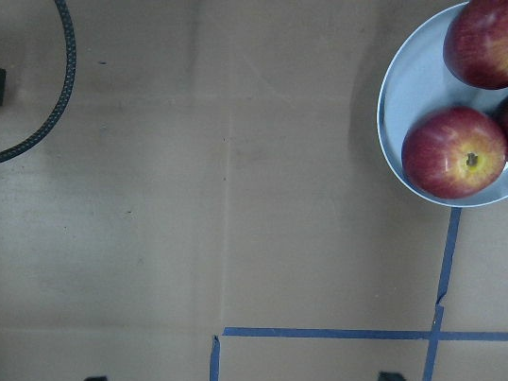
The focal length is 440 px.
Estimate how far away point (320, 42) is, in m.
0.40
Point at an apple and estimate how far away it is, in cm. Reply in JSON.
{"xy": [454, 150], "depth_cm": 35.8}
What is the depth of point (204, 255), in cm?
44.9
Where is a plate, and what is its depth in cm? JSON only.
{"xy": [418, 84], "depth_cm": 40.3}
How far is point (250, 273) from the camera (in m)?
0.45
